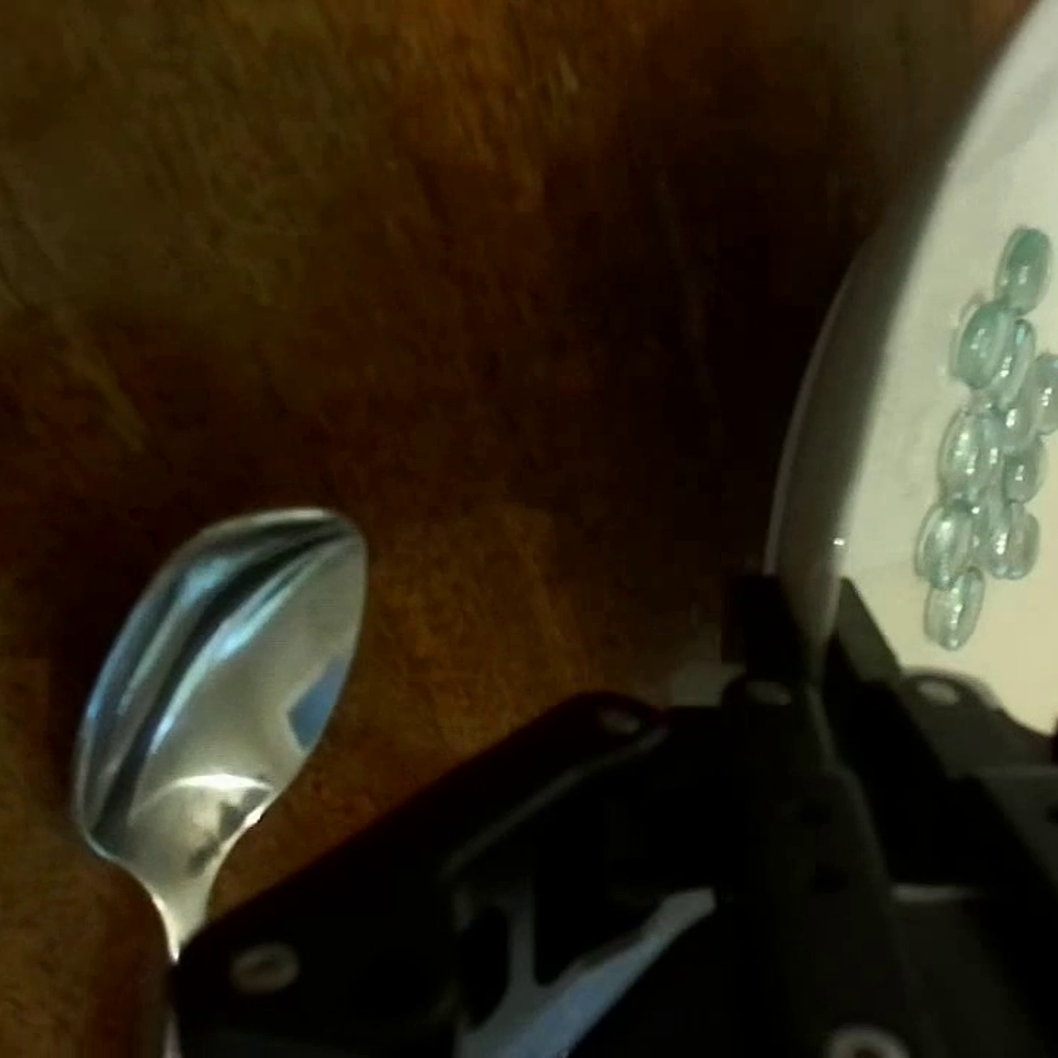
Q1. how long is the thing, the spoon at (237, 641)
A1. Approximately 5.7 cm.

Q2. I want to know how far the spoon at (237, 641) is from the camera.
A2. The spoon at (237, 641) sits about 14.0 cm away.

